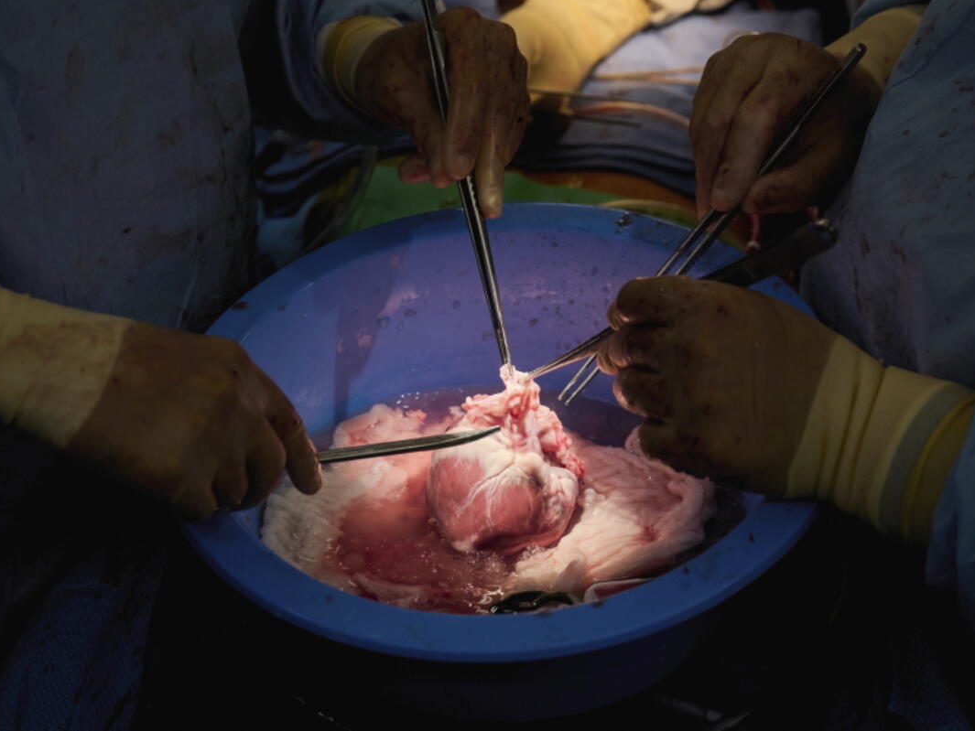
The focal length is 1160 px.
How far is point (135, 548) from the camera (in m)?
0.644
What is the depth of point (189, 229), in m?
0.669
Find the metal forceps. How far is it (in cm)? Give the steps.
Location: (726, 218)
Opposite edges: (564, 400), (863, 47)
Apparent size = √((863 - 564)² + (400 - 47)²) = 463 px
Physical size ≈ 25.0 cm
Distance from the camera = focal length × physical size / apparent size = 1160 × 25.0 / 463 = 62.6 cm
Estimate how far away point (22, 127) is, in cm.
56.2
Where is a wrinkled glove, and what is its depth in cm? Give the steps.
Location: (781, 401)
Opposite edges: (609, 317), (946, 472)
Apparent size = √((946 - 609)² + (472 - 317)²) = 371 px
Physical size ≈ 17.3 cm
Distance from the camera = focal length × physical size / apparent size = 1160 × 17.3 / 371 = 54.1 cm
